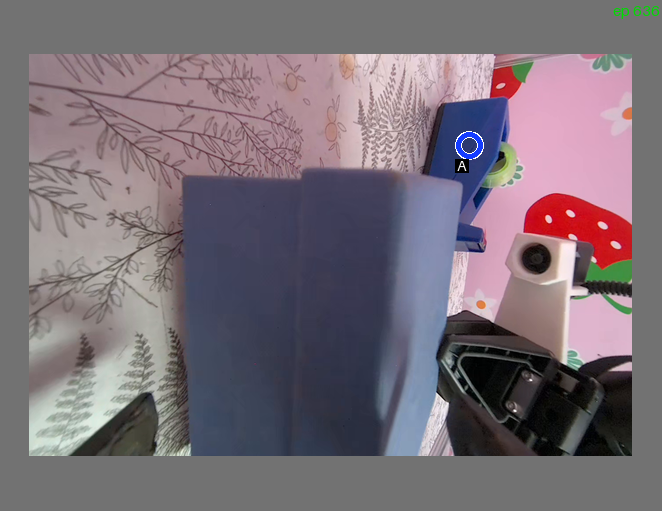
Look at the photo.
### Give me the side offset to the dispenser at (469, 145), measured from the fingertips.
right by 17.8 cm

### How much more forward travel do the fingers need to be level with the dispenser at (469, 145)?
25.5 cm

